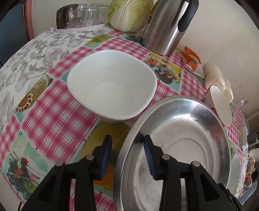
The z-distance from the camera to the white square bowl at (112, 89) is 7.3 inches.
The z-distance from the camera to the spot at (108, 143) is 3.7 inches.
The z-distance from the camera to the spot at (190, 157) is 5.3 inches.
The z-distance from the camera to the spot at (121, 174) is 3.1 inches.
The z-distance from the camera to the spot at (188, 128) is 6.2 inches.
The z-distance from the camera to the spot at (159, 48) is 11.2 inches.
